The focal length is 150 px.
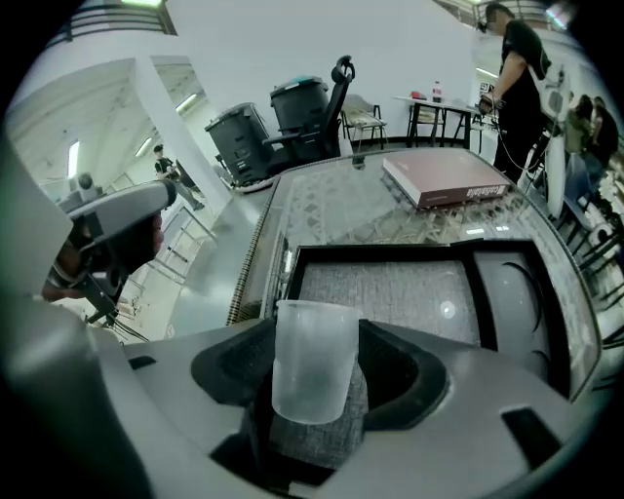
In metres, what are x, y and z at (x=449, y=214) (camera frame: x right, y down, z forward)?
(0.217, -0.055, 0.183)

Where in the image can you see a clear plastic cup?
[314,362]

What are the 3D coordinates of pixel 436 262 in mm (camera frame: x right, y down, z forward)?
(136, 15, 137)

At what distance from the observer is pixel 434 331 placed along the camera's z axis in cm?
10.3

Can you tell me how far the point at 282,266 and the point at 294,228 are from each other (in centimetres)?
7.5

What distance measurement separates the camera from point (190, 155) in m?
1.244

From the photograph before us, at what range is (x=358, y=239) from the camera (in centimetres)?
20.5

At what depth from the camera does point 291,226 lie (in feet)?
0.851

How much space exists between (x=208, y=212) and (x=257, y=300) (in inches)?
94.47

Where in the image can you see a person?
[517,69]

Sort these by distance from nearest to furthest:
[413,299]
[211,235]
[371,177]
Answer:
[413,299]
[371,177]
[211,235]

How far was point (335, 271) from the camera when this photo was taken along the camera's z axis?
0.169 meters

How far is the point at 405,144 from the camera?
67.37 inches

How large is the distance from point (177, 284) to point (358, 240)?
1864mm

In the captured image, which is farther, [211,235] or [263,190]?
[263,190]

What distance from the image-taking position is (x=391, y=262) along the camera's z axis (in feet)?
0.505

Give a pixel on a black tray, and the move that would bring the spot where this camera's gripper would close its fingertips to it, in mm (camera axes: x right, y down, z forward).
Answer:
(390, 256), offset (91, -45, 44)

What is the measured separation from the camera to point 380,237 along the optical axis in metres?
0.197

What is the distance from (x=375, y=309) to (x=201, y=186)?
2.272 metres

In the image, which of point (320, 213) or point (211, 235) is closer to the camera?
point (320, 213)
